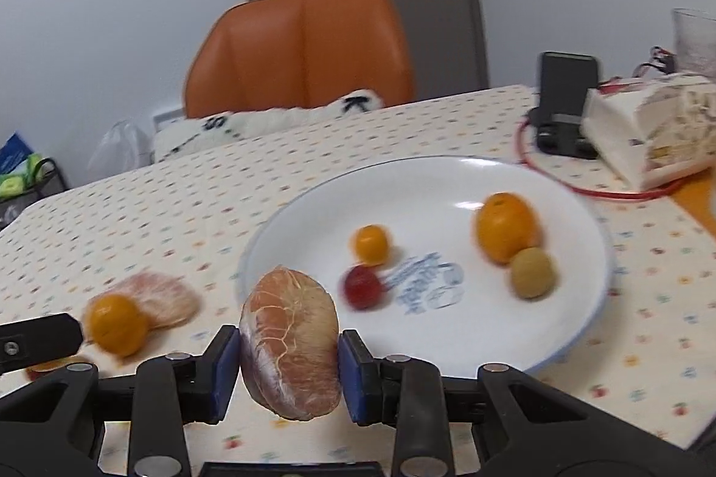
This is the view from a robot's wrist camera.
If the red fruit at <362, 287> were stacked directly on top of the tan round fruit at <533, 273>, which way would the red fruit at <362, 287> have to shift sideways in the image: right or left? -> right
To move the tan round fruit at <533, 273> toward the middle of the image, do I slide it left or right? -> left
